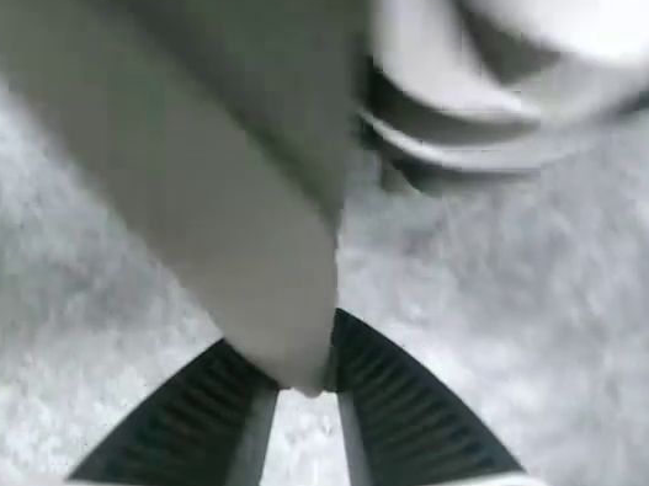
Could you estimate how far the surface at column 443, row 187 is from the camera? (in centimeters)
16.2 centimeters from the camera.
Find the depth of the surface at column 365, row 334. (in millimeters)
Maybe 124 millimeters.
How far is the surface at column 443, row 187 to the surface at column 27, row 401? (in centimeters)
Estimated: 15.2 centimeters.
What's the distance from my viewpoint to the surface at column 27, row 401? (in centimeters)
19.1 centimeters.
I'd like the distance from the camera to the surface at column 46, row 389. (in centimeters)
That's 18.9 centimeters.
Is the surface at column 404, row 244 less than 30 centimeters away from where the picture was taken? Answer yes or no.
yes
